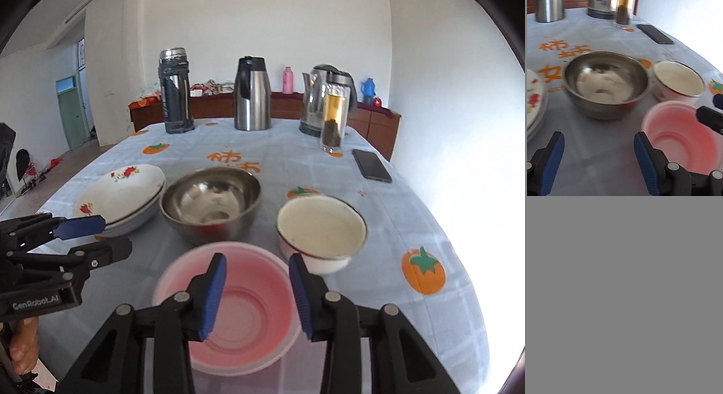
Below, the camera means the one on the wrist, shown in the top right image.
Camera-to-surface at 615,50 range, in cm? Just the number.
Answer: 40.4
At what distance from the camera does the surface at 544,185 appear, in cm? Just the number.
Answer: 6.3
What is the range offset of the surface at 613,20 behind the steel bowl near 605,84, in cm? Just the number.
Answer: 35.9
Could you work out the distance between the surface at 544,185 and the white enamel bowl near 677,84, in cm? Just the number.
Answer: 28.4
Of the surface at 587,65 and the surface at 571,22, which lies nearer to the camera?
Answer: surface at 587,65
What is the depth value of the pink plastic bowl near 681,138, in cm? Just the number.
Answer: 22.6
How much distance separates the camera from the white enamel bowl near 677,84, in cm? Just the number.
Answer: 29.9
